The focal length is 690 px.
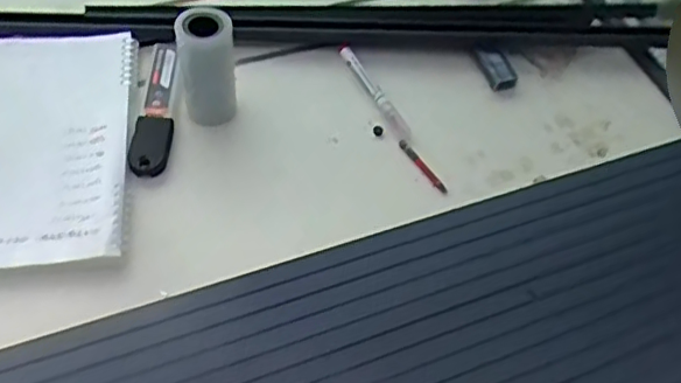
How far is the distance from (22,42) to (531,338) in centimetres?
54.3

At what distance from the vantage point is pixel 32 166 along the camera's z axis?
0.59 m

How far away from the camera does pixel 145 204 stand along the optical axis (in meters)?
0.59

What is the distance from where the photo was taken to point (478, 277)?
59.6 centimetres

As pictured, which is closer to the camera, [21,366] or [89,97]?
[21,366]

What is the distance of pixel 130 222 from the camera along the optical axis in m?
0.57

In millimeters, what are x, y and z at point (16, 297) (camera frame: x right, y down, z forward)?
(-248, 81, 529)

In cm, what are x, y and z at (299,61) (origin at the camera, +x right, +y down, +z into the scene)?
(-4.1, -12.9, 68.7)

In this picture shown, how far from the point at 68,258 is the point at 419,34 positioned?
0.42 m

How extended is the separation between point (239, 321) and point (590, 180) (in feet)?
1.18

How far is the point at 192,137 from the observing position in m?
0.64

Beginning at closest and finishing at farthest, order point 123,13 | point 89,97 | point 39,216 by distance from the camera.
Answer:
point 39,216 < point 89,97 < point 123,13

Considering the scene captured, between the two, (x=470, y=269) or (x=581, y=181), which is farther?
(x=581, y=181)

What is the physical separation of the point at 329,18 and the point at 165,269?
403mm

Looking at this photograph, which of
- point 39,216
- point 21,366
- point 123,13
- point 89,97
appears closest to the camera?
point 21,366

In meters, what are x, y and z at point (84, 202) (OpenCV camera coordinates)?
(-0.212, 0.009, 0.572)

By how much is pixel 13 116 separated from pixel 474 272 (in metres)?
0.43

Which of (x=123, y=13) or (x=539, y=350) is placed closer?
(x=539, y=350)

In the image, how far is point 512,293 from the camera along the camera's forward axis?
58.2 centimetres

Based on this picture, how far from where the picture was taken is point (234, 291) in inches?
22.67

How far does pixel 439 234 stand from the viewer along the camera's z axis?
0.63 meters

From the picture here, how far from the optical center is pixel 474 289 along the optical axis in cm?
58.8

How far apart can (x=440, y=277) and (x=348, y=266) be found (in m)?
0.08
